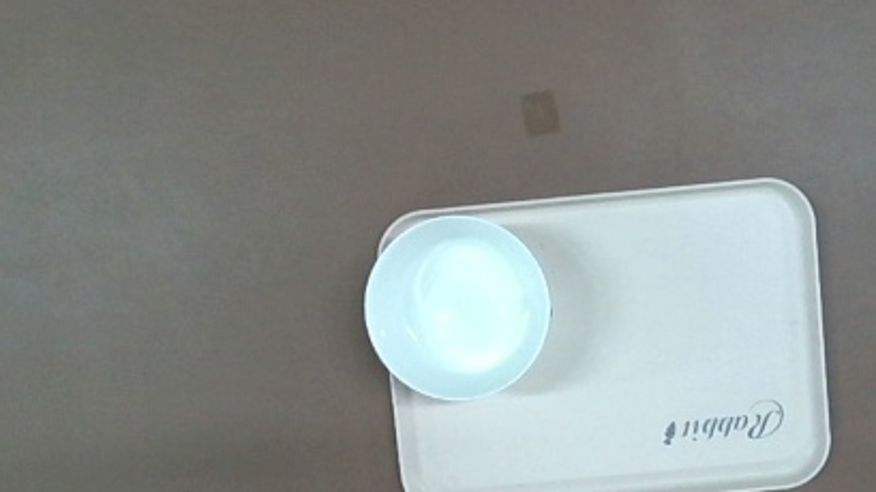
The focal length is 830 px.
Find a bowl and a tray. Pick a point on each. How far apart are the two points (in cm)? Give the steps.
Bowl: at (459, 306), depth ≈ 57.3 cm
Tray: at (669, 336), depth ≈ 59.0 cm
Difference in the image plane ≈ 14.8 cm
Depth difference = 59.0 - 57.3 = 1.7 cm
Distance = sqrt(difference in the image plane^2 + depth difference^2) = sqrt(14.8^2 + 1.7^2) = 14.9 cm
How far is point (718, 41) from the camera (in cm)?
57.6
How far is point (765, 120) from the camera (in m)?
0.579
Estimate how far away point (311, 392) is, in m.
0.595
